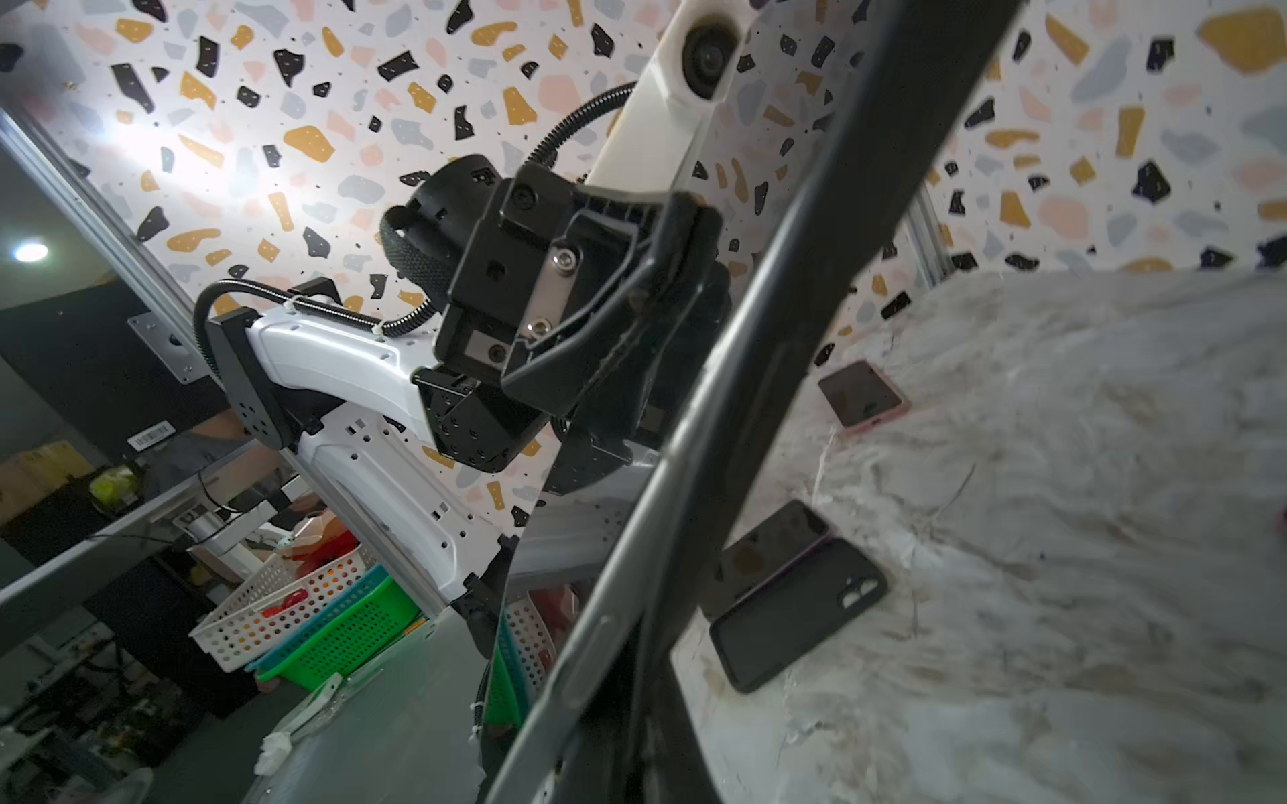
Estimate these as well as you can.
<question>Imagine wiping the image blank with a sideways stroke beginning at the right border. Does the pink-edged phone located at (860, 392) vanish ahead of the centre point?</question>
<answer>yes</answer>
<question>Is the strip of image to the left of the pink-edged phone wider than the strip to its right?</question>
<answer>yes</answer>
